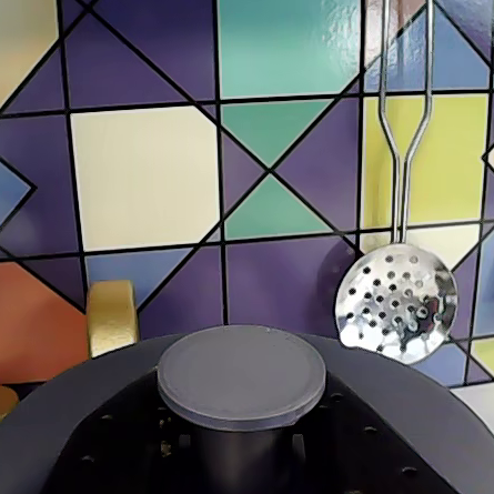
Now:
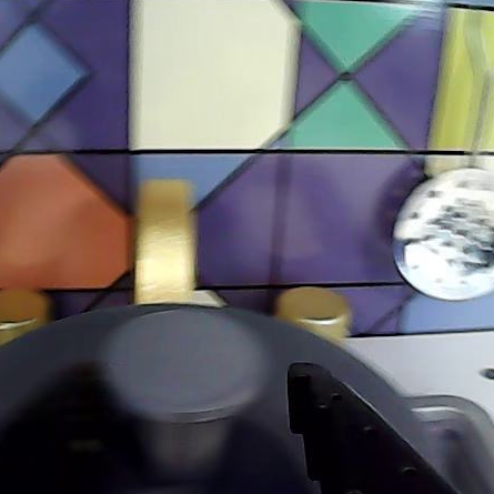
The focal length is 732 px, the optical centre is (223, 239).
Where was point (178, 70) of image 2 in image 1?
[118, 177]
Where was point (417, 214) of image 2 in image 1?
[354, 290]
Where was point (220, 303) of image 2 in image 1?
hidden
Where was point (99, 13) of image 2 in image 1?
[42, 132]
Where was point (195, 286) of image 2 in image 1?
hidden
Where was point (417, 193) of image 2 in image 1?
[353, 270]
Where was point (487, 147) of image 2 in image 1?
[414, 221]
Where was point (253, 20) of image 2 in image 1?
[182, 127]
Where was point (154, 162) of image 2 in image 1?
[105, 261]
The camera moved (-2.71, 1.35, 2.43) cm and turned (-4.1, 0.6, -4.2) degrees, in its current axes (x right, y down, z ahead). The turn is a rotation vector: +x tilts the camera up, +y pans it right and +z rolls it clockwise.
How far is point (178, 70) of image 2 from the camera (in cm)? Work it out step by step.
Match in image 1: (118, 177)
Lens distortion: small
Corrected for the turn = (118, 177) rotated by (4.1, -0.6, 4.2) degrees = (116, 116)
Shift in x = 116 − 178 = -62 px
Pixels from centre = 116 − 223 = -107 px
Depth = (focal length × move right − pixels from centre × move ahead) ÷ shift = (732 × (-2.71) − (-107) × 2.43) ÷ (-62) = (-1983.72 − (-260.01)) ÷ (-62) = -1723.71 ÷ (-62) = 27.8 cm
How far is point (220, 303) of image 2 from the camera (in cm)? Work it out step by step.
Match in image 1: hidden, so can't triangulate
Depth by eye ≈ 32.3 cm
